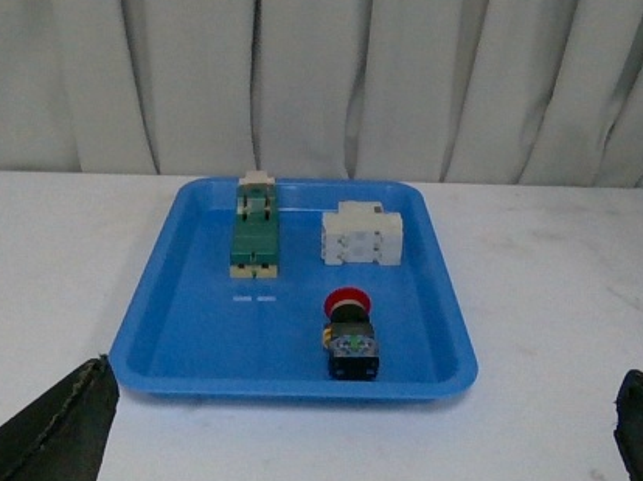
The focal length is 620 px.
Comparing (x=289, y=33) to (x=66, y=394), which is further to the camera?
(x=289, y=33)

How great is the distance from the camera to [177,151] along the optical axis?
0.734m

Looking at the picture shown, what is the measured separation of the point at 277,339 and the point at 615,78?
46.8 centimetres

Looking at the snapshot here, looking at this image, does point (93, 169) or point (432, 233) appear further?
point (93, 169)

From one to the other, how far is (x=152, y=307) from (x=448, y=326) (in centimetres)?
23.4

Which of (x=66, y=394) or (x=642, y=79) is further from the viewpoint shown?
(x=642, y=79)

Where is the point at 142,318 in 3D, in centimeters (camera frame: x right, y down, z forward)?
(-13.8, 6.0, 47.3)

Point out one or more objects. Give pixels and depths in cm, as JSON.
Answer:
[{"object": "red-capped black push-button", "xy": [348, 332], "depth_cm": 46.0}]

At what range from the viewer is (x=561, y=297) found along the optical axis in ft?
1.904

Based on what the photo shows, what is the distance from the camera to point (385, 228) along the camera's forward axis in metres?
0.584

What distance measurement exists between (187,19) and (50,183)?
273mm

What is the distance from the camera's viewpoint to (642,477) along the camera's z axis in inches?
3.67

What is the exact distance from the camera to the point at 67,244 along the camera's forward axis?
630mm

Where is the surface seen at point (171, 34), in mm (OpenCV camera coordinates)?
(-160, -219, 652)

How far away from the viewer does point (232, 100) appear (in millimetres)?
697

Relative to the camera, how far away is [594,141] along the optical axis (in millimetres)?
721

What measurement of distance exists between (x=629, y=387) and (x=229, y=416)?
1.233ft

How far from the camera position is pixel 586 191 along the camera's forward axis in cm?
76.8
